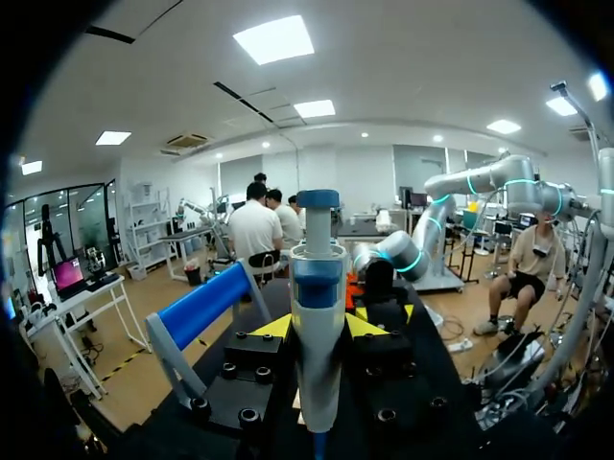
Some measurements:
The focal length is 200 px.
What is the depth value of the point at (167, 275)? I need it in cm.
It's roughly 303.1 cm from the lens.
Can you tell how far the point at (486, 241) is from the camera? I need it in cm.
Somewhere near 342.5 cm.
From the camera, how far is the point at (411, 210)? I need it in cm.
Somewhere near 481.9 cm.
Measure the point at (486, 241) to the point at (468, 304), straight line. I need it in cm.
Somewhere around 280.0 cm.
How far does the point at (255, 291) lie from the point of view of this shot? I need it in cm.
48.0 cm from the camera.
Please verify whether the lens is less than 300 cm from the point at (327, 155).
nope
